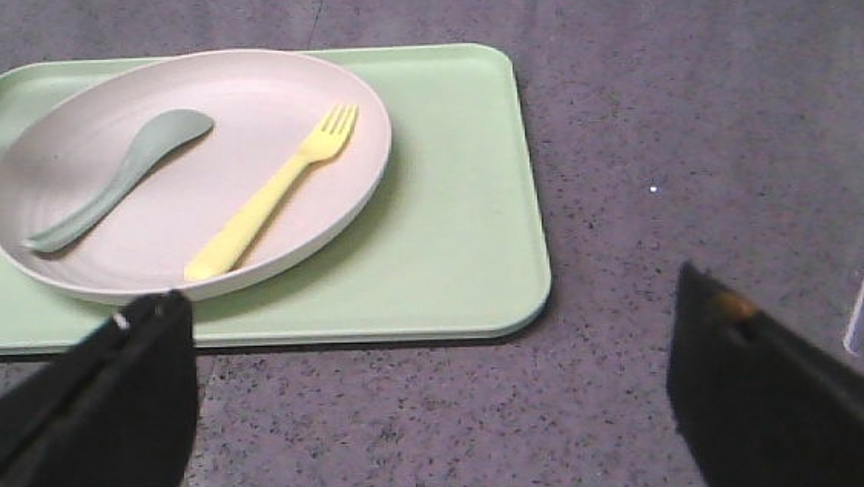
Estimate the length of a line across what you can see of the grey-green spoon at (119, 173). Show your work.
Physical size ~ 13.3 cm
Endpoints: (30, 248), (197, 110)
Size in the image = sqrt((197 - 30)**2 + (248 - 110)**2) = 217 px
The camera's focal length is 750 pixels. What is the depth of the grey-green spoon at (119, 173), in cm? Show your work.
Depth = focal length * physical size / size in the image = 750 * 13.3 / 217 = 46.0 cm
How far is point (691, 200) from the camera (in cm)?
42.2
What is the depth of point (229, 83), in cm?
52.6
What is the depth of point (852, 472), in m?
0.07
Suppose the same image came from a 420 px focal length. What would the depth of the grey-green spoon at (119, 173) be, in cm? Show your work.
Depth = focal length * physical size / size in the image = 420 * 13.3 / 217 = 25.7 cm
